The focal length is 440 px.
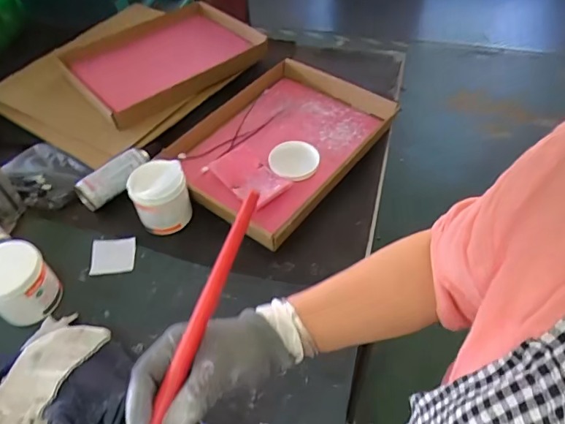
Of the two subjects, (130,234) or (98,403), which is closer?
(98,403)

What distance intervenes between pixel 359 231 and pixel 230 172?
269mm

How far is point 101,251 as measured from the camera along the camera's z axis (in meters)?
0.756

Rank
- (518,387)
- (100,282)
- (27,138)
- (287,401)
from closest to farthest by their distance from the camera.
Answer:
(518,387) → (287,401) → (100,282) → (27,138)

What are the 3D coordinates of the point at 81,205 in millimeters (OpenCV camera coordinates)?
(-384, -13, 844)

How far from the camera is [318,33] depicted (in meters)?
2.461

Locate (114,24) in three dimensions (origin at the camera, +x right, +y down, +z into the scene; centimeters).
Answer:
(-50.6, -56.6, 133.6)

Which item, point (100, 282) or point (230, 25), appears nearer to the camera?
point (100, 282)

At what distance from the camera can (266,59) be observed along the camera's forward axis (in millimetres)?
1082

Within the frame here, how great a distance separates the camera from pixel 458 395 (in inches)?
9.96

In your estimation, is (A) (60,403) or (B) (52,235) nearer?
(A) (60,403)

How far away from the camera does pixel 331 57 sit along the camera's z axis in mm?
1064

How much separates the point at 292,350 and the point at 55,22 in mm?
1324

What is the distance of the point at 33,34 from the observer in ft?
4.337

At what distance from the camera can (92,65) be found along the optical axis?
4.919 ft

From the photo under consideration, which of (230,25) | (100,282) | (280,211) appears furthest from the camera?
(230,25)

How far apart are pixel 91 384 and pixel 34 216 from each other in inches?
15.82

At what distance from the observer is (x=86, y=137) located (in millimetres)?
918

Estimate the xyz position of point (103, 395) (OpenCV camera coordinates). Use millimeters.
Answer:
(-226, 232, 559)

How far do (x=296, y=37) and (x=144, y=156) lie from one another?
1985 millimetres

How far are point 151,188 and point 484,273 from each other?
1.920 feet

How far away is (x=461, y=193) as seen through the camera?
2.258m

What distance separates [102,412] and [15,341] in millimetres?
216
